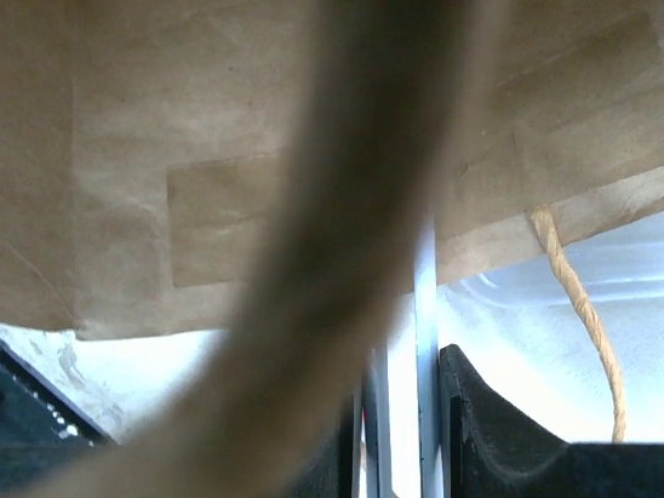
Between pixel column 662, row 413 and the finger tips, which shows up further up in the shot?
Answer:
the finger tips
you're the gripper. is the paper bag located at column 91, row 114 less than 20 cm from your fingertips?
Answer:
yes
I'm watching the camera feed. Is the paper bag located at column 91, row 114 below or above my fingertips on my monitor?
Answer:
above
